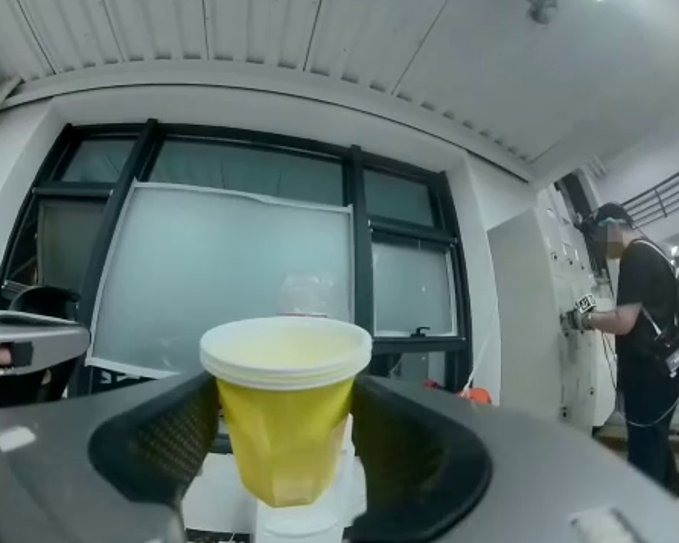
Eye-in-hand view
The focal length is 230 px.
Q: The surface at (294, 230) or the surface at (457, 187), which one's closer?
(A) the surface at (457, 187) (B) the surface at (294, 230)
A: B
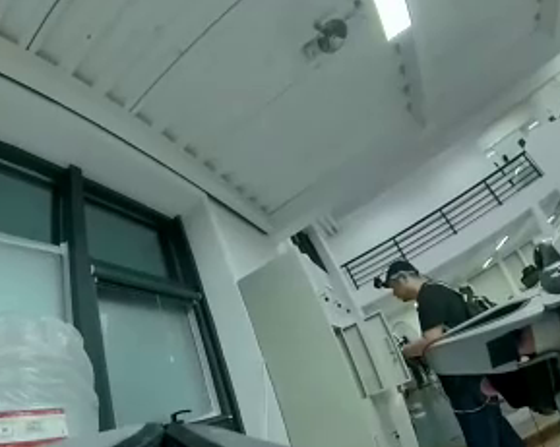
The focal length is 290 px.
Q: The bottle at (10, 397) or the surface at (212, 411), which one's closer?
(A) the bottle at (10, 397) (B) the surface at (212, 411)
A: A
